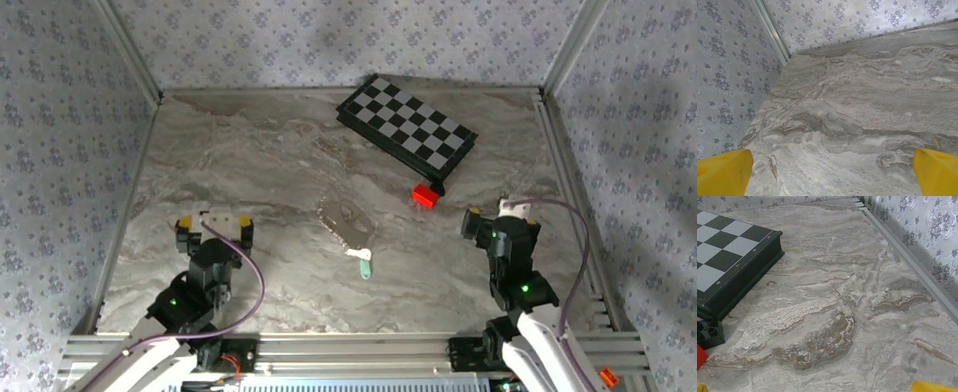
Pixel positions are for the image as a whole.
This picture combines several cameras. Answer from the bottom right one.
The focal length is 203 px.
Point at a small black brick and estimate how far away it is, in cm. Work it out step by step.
Pixel: (708, 332)
Edge pixels: (705, 319), (710, 347)
Apparent size = sqrt((710 - 705)^2 + (347 - 319)^2) = 28 px
Actual size ≈ 3.5 cm
Distance from the camera = focal length * actual size / apparent size = 203 * 3.5 / 28 = 25.4 cm
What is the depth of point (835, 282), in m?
0.319
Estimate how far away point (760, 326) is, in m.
0.269
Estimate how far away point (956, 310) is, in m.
0.291
